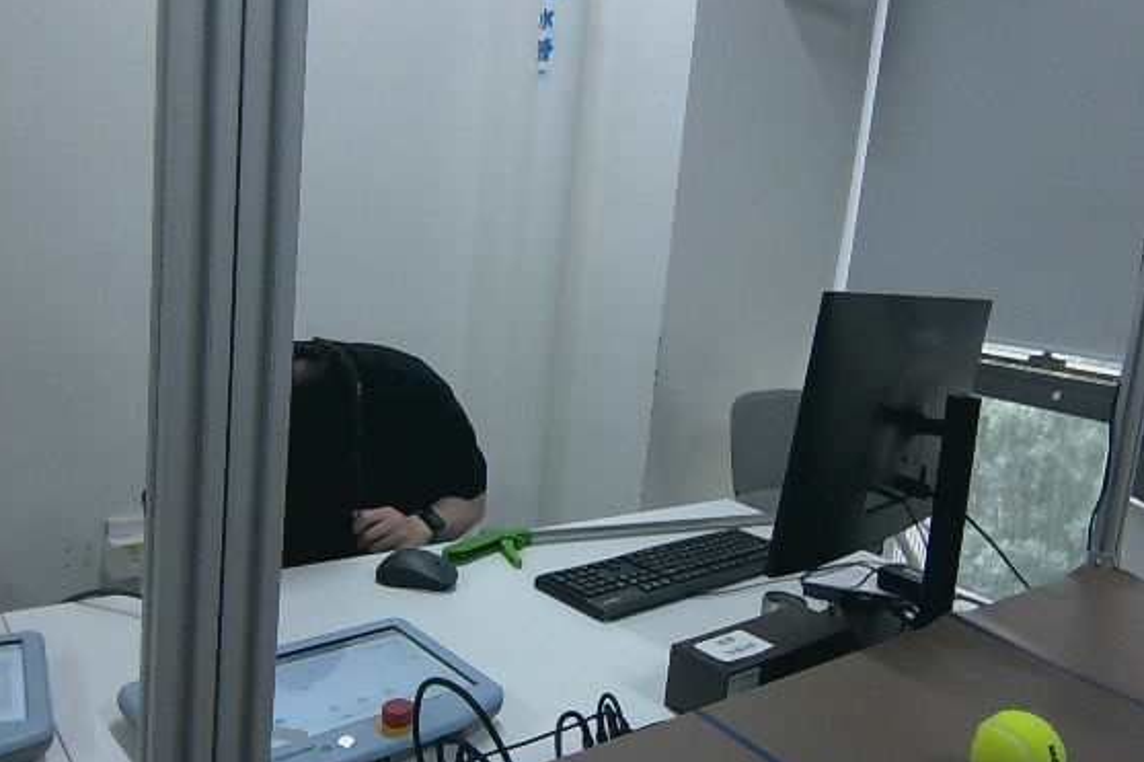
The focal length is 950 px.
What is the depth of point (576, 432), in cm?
262.8
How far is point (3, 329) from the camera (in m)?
2.045
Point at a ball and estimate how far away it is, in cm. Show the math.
Position in the image: (1017, 754)
Edges: (970, 759), (1066, 759)
Size in pixels = 1066 - 970 = 96 px
Physical size ≈ 6.6 cm
Depth = focal length · physical size / size in pixels = 950 · 6.6 / 96 = 65.3 cm
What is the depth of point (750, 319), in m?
2.651
